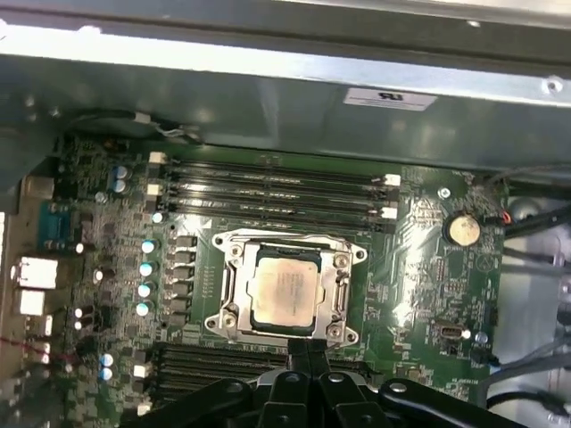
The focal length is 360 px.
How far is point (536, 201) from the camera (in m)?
0.250
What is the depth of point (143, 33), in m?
0.087
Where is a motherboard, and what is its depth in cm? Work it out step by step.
Pixel: (201, 254)
Endpoints: (18, 276), (496, 312)
Apparent size = √((496 − 18)² + (312 − 276)²) = 479 px
True size ≈ 30.0 cm
Depth = focal length × true size ÷ apparent size = 360 × 30.0 ÷ 479 = 22.5 cm
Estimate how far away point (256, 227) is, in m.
0.236
